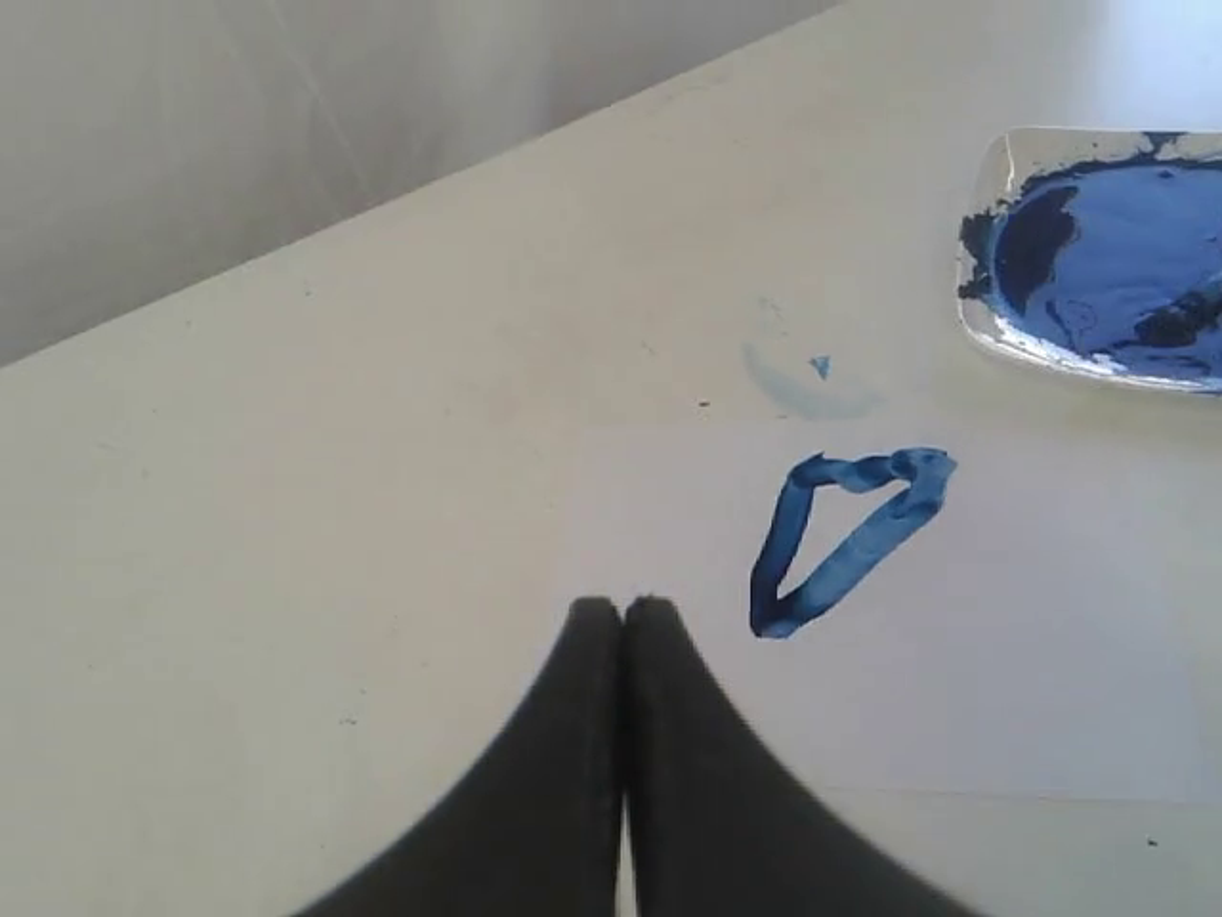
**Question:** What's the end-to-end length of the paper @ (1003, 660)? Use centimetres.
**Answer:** approximately 28.6 centimeters

